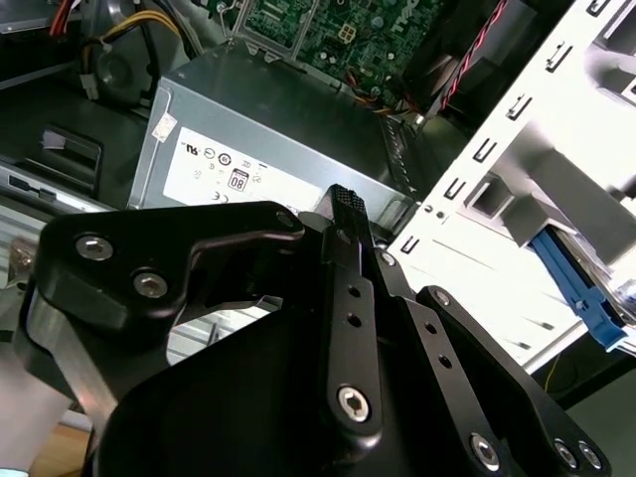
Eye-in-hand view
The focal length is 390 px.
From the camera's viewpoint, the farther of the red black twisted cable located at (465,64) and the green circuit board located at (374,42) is the green circuit board.
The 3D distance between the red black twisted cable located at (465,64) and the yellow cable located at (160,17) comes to 21.2cm.
